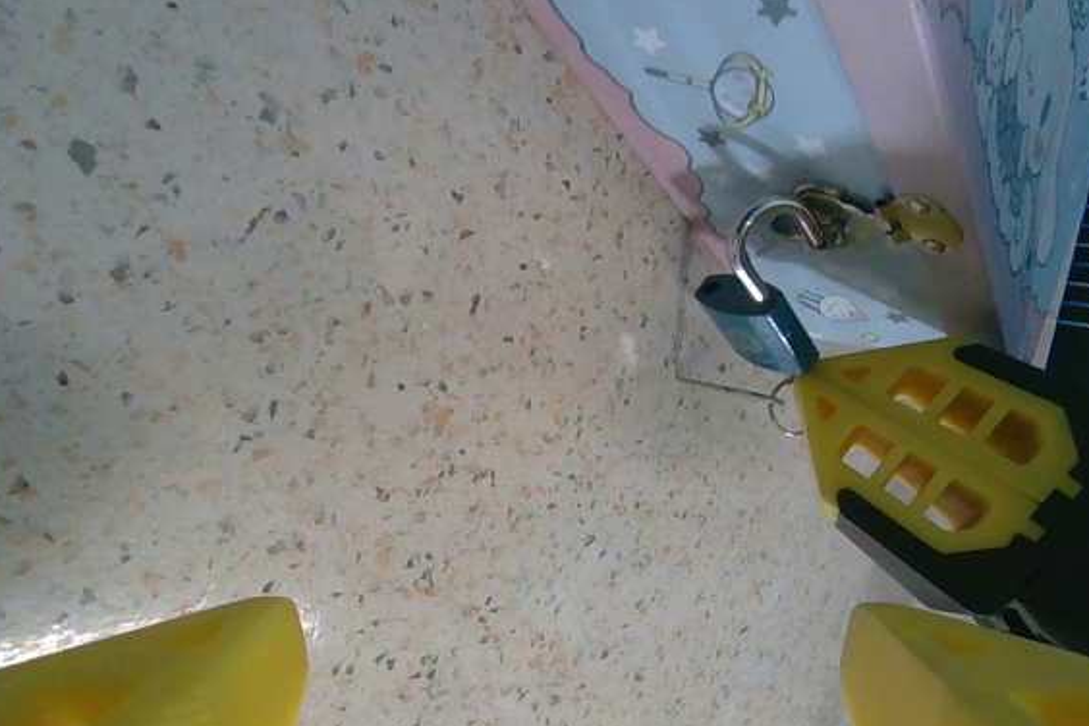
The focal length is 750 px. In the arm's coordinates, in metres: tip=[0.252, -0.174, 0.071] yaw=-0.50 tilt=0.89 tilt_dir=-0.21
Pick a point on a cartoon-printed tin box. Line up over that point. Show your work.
Cartoon-printed tin box: pixel (906, 64)
Where the gripper would land: (308, 499)
Gap right in the image: about 0.069 m
Gap up in the image: about 0.073 m
Image right, in the arm's axes = (cos(yaw), sin(yaw)) = (cos(-0.50), sin(-0.50)) = (0.878, -0.479)
Image up, in the arm's axes = (-sin(yaw), cos(yaw)) = (0.479, 0.878)
Move = gap right * image right + gap up * image up = 0.069 * (0.878, -0.479) + 0.073 * (0.479, 0.878) = (0.096, 0.031) m
Goal = tip + move = (0.252, -0.174) + (0.096, 0.031) = (0.348, -0.143) m
Distance to move = sqrt(0.096^2 + 0.031^2) = 0.101 m
Lined up to begin with (within 0.02 m)? 0.101 >= 0.02, so no
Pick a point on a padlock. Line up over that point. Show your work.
Padlock: pixel (757, 319)
Where the gripper would land: (308, 499)
Gap right in the image: about 0.096 m
Gap up in the image: about 0.023 m
Image right, in the arm's axes = (cos(yaw), sin(yaw)) = (cos(-0.50), sin(-0.50)) = (0.878, -0.479)
Image up, in the arm's axes = (-sin(yaw), cos(yaw)) = (0.479, 0.878)
Move = gap right * image right + gap up * image up = 0.096 * (0.878, -0.479) + 0.023 * (0.479, 0.878) = (0.095, -0.026) m
Goal = tip + move = (0.252, -0.174) + (0.095, -0.026) = (0.347, -0.200) m
Distance to move = sqrt(0.095^2 + (-0.026)^2) = 0.098 m
Lined up to begin with (within 0.02 m)? 0.098 >= 0.02, so no
